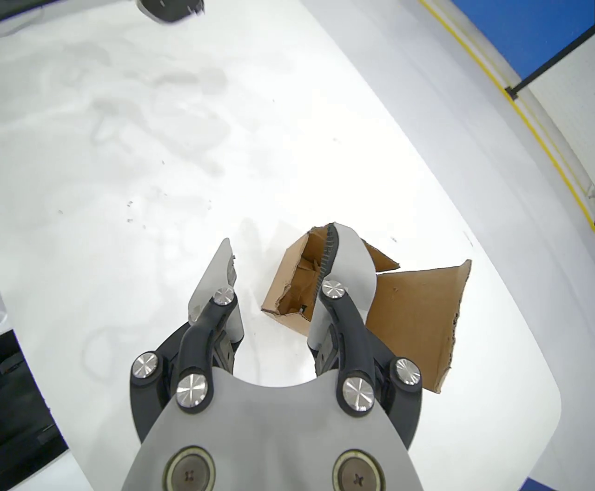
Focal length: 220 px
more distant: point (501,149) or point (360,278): point (501,149)
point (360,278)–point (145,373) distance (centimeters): 8.0
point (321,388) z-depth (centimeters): 6.2
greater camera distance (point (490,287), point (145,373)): point (490,287)
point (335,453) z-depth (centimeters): 4.9
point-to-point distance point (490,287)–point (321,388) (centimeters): 43.2
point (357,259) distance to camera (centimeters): 9.7
